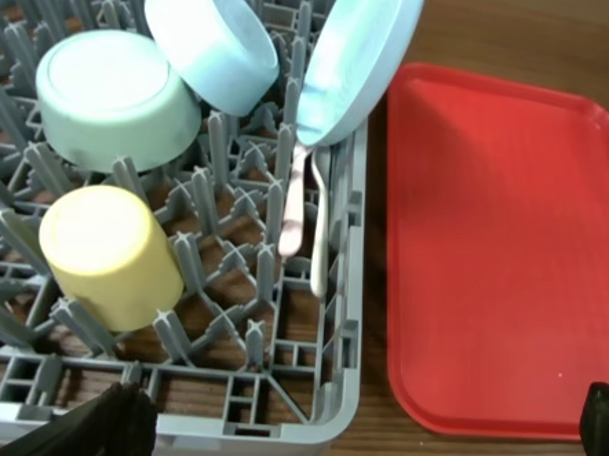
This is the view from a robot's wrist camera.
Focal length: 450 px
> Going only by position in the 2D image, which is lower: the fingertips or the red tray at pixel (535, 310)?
the fingertips
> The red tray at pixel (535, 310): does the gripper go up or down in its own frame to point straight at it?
down
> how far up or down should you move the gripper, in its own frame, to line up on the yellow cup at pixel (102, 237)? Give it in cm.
down: 2.9 centimeters
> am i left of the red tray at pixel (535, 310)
yes
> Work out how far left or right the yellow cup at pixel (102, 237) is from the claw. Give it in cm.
left: 14.4 centimeters
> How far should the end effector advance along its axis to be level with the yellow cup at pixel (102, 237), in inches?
5.8 inches
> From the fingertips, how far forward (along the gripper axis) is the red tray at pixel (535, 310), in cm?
27.9 centimeters
